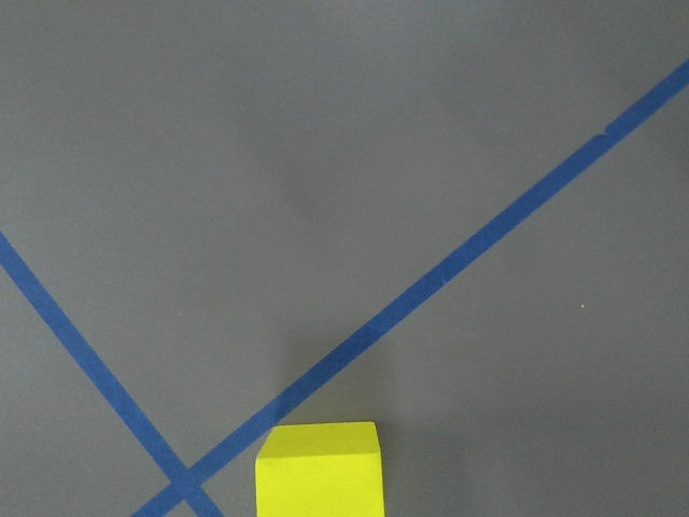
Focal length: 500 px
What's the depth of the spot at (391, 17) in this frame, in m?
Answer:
0.25 m
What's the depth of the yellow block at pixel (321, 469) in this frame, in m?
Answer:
0.20 m
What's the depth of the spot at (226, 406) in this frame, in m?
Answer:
0.25 m
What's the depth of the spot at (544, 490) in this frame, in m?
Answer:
0.24 m
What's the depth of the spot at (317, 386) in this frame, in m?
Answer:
0.25 m
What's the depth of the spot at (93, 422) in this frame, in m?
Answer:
0.25 m
